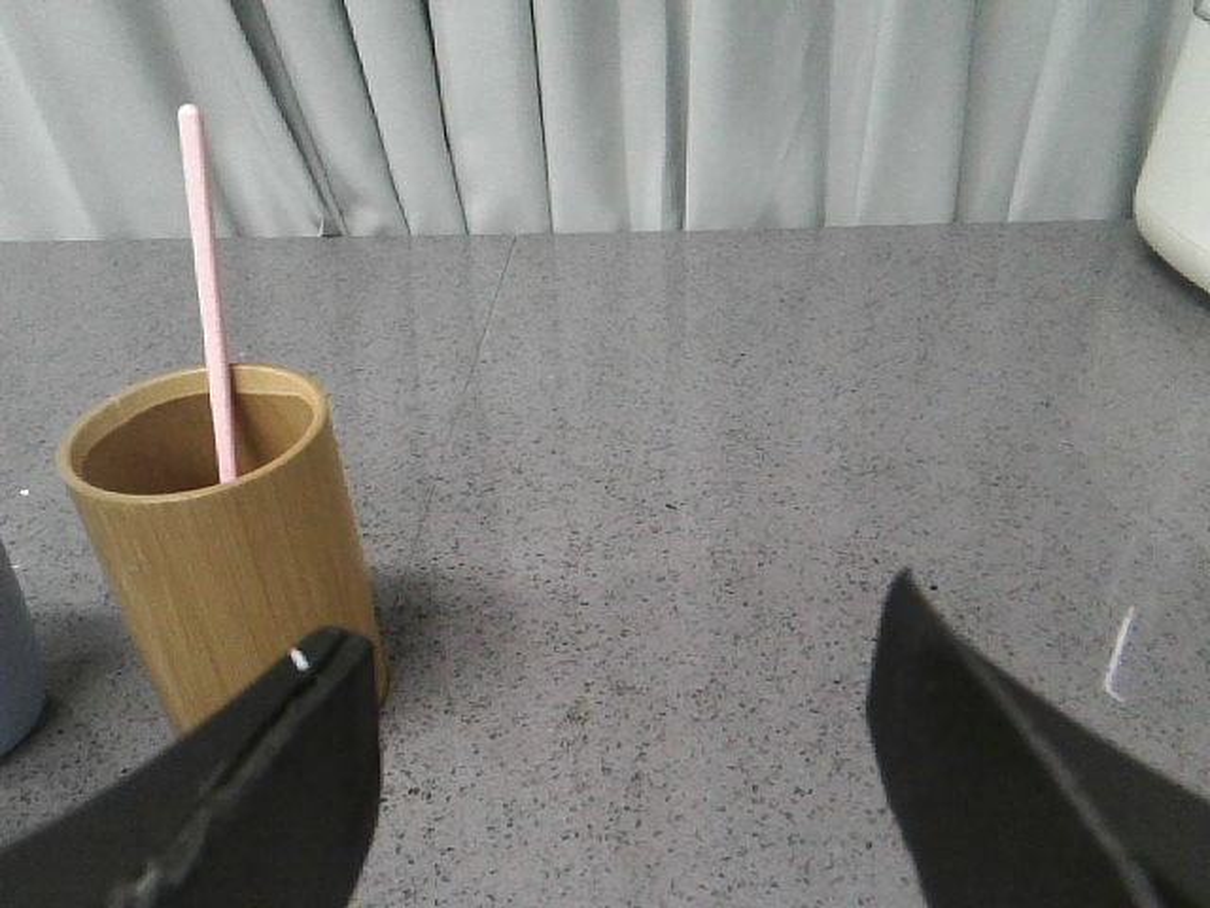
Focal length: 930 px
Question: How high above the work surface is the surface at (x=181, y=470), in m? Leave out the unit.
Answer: 0.095

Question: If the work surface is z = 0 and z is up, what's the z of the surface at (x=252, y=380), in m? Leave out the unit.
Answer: 0.126

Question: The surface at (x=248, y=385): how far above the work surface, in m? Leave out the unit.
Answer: 0.124

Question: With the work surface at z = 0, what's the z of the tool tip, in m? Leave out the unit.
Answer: 0.199

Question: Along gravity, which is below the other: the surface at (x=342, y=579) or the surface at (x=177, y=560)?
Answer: surface at (x=342, y=579)

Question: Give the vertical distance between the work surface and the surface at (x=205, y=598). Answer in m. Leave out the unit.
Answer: 0.092

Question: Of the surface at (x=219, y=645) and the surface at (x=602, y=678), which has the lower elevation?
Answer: surface at (x=602, y=678)

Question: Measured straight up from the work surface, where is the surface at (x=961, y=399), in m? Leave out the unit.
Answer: 0.000

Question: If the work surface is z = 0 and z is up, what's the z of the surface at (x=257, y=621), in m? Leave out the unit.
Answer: 0.078

